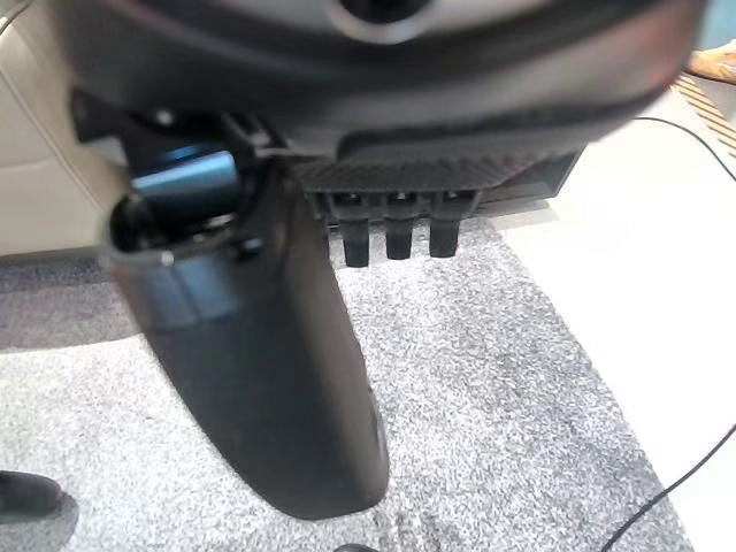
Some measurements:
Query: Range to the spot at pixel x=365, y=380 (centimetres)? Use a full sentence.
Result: The spot at pixel x=365, y=380 is at a depth of 9.3 cm.
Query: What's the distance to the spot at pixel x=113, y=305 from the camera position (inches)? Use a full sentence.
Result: In camera coordinates, the spot at pixel x=113, y=305 has a depth of 20.1 in.
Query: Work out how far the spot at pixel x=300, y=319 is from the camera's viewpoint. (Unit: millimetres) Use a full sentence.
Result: From where the picture was taken, the spot at pixel x=300, y=319 is about 68 mm away.
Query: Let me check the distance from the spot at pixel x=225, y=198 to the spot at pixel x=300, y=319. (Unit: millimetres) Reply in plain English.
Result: Straight-line distance, the spot at pixel x=225, y=198 to the spot at pixel x=300, y=319: 26 mm.
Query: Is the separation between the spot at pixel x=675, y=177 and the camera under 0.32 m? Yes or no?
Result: no
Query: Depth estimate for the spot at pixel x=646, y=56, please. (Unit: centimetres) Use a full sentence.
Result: From where the picture was taken, the spot at pixel x=646, y=56 is about 4.9 cm away.
